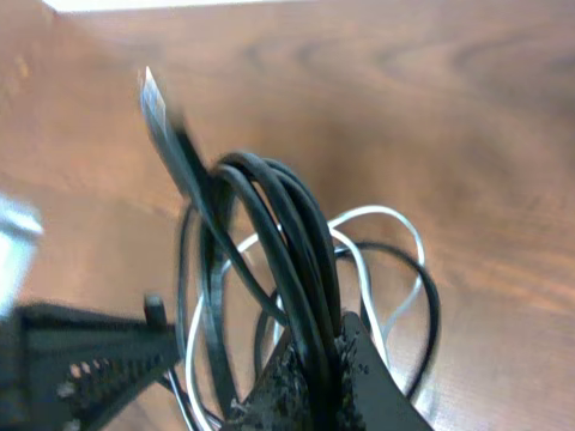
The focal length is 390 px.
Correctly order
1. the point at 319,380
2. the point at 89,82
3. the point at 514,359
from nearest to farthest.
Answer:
the point at 319,380 → the point at 514,359 → the point at 89,82

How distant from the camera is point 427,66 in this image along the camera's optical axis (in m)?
0.44

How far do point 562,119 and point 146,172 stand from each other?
52.3 cm

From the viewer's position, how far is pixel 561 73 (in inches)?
14.70

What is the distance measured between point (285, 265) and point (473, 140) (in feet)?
1.23

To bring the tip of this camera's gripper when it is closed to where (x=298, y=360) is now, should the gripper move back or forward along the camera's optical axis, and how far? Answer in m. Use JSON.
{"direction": "back", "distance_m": 0.019}

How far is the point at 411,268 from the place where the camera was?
0.39 m

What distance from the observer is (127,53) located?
2.191 ft

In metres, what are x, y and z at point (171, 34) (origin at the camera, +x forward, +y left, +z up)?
(0.635, 0.184, 0.291)

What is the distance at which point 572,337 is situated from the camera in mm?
317

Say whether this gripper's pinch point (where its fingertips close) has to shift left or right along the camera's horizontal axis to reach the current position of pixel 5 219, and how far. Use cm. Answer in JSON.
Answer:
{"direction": "left", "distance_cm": 11.8}

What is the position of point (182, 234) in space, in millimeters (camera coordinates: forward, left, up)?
(515, 134, -24)

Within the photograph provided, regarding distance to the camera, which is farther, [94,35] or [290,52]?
[94,35]

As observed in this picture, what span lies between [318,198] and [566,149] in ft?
0.84

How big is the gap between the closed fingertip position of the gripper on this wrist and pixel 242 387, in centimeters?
37.5

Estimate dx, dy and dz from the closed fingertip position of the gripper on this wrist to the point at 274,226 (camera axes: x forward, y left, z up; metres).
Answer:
(-0.004, 0.010, 0.032)

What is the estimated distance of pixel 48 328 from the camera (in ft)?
0.64

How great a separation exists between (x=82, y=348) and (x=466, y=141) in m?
0.38

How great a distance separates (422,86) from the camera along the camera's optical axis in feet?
1.42

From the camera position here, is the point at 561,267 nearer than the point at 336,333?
No

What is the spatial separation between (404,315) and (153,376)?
0.25m

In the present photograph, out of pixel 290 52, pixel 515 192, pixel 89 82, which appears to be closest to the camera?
pixel 515 192

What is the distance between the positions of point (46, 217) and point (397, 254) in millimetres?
557

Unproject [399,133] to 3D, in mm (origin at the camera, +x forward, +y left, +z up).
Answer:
(431, -127, 93)

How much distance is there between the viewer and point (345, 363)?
0.08 meters

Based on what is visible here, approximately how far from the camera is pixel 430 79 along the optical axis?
431 millimetres

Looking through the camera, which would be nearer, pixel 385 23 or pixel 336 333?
pixel 336 333
